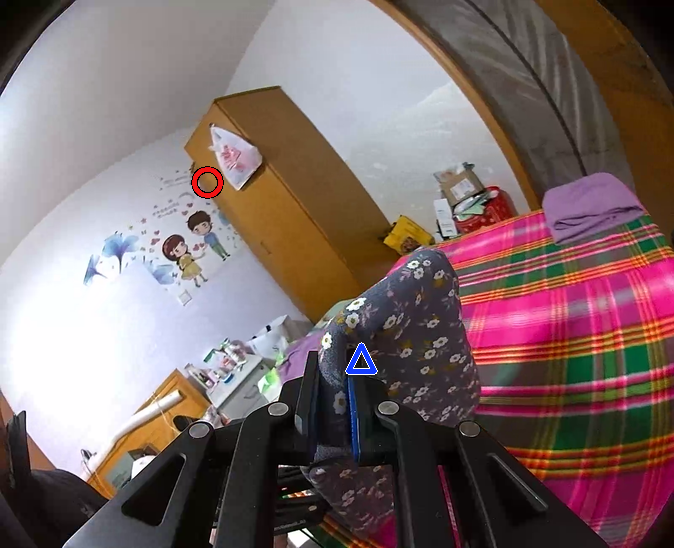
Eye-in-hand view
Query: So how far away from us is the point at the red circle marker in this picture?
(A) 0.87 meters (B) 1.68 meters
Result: (B) 1.68 meters
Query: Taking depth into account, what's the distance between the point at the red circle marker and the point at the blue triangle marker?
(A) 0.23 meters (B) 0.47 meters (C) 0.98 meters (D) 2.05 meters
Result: (D) 2.05 meters
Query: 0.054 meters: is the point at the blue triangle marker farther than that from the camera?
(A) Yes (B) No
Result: (A) Yes
